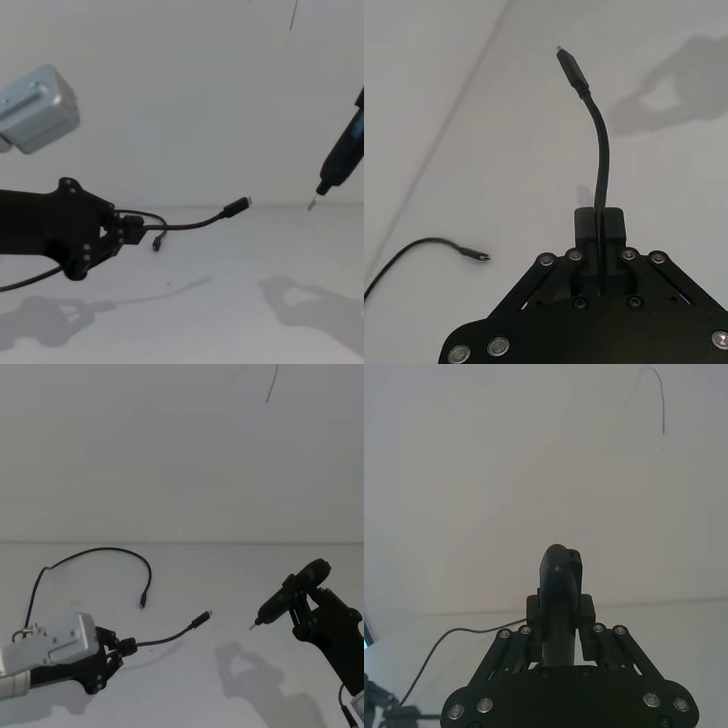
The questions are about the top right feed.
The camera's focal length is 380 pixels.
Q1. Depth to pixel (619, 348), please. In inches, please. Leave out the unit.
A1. 3.6

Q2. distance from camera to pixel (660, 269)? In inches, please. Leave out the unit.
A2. 5.3

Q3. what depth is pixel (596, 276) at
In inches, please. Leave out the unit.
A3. 5.5

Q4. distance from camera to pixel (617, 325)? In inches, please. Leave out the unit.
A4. 3.8

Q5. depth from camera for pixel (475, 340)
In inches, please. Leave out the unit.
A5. 3.9

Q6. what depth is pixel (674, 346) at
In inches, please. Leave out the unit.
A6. 3.6

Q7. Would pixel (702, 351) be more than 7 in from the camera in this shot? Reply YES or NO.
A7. NO.

